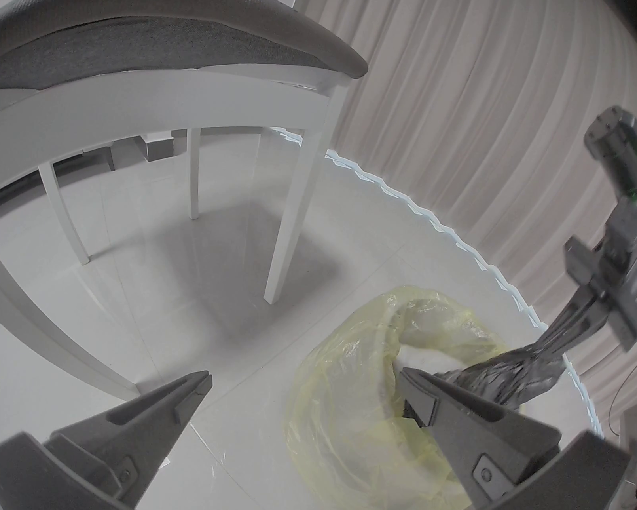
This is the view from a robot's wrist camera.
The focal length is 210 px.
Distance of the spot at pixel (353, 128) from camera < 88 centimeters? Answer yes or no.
no
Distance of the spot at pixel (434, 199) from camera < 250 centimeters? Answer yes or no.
yes
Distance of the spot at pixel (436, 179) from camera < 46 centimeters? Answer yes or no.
no
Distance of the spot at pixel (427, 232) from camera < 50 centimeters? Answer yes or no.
no
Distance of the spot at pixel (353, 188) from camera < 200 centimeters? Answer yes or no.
yes
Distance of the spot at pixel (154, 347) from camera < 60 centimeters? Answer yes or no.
yes
